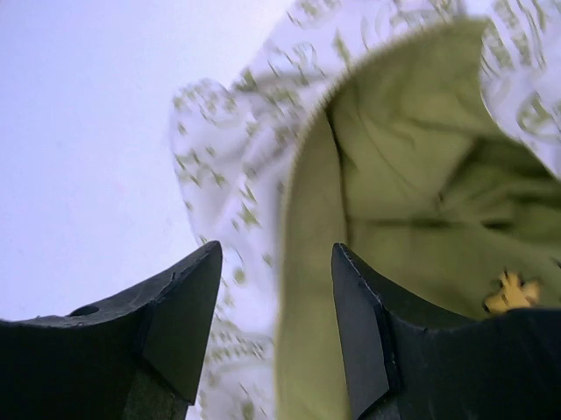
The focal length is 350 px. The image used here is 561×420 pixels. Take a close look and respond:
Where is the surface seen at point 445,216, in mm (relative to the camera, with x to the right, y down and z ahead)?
(98, 5, 213)

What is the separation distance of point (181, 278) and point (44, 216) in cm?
33.4

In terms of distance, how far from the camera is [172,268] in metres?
0.111

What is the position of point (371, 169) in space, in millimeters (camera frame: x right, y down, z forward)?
(51, -24, 209)

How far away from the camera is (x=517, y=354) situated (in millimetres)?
33

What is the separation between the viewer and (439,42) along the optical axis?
18.3 cm

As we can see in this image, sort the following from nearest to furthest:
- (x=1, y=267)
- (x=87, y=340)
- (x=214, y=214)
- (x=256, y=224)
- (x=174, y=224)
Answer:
(x=87, y=340)
(x=256, y=224)
(x=214, y=214)
(x=174, y=224)
(x=1, y=267)

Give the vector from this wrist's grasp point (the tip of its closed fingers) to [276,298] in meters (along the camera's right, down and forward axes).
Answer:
(-0.001, 0.035, 0.055)

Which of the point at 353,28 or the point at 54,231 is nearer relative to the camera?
the point at 353,28

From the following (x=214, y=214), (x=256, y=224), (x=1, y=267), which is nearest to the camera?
(x=256, y=224)

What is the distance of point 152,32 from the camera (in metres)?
0.336

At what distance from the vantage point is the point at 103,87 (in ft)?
1.136

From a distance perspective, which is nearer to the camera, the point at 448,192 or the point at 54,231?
the point at 448,192

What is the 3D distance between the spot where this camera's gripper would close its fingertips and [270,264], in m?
0.057

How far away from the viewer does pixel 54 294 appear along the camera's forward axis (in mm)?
337

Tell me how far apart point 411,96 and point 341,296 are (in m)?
0.134

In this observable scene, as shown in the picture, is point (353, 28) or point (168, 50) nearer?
point (353, 28)

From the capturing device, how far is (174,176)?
312 millimetres

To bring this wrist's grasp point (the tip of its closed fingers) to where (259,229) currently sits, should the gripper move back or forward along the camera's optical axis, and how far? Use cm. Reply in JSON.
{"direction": "forward", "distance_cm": 5.6}

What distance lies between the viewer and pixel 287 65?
260 mm

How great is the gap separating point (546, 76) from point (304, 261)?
188mm

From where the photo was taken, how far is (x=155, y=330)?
7.7cm

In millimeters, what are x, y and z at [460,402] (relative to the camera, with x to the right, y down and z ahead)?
(23, 25, 44)

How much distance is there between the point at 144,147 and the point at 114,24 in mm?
142

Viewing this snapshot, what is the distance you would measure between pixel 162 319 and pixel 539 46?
0.265 m

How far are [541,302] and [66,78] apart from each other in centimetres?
45.7

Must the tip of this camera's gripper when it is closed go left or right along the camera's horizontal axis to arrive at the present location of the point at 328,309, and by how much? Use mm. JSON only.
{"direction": "right", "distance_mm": 32}
